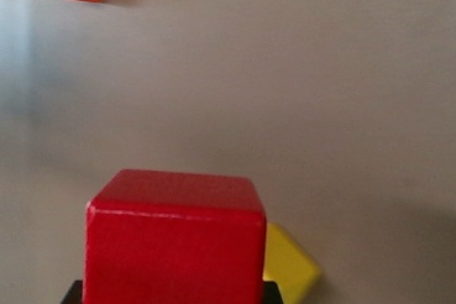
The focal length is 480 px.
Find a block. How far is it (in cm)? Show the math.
Position in the image: (174, 240)
Edges: (85, 267), (261, 278)
Apparent size = sqrt((261 - 85)**2 + (278 - 267)**2) = 176 px
True size ~ 4.9 cm
Distance from the camera = focal length * true size / apparent size = 480 * 4.9 / 176 = 13.4 cm
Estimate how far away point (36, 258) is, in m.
0.649
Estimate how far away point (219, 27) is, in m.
0.376
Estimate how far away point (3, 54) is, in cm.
68.2
